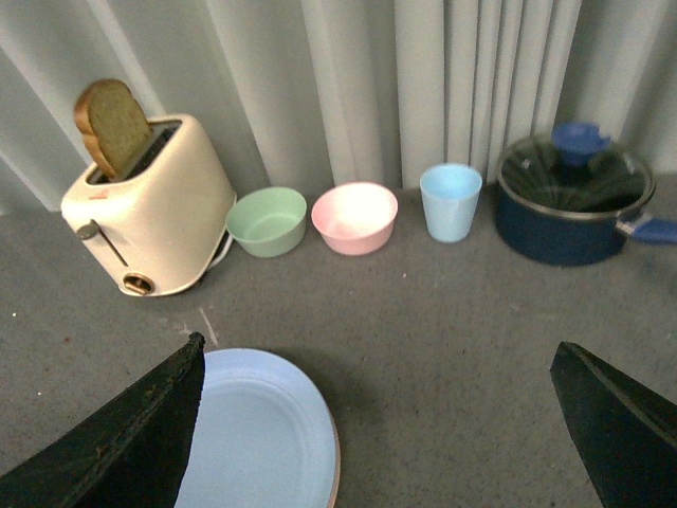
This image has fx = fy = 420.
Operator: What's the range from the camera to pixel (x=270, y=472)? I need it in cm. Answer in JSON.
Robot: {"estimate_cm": 38}
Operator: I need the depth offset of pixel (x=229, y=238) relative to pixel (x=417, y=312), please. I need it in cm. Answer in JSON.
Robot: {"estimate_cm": 13}
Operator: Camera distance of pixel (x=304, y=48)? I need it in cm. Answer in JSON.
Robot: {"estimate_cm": 55}
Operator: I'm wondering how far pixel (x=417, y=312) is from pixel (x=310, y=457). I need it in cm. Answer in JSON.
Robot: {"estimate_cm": 20}
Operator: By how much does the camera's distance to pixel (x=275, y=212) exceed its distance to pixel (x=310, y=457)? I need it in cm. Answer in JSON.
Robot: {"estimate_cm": 28}
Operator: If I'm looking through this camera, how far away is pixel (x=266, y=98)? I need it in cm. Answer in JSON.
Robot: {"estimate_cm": 57}
